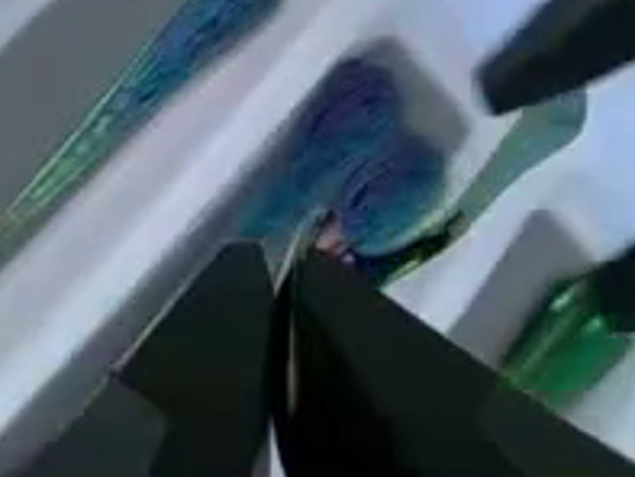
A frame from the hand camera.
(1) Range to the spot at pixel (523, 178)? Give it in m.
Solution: ~0.261 metres.
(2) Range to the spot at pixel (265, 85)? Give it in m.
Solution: ~0.240 metres.
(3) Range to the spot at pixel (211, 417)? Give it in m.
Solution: ~0.070 metres.
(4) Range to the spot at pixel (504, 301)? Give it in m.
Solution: ~0.270 metres.
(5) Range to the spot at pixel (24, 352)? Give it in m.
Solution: ~0.224 metres.
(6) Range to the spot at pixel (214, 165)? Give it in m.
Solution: ~0.237 metres.
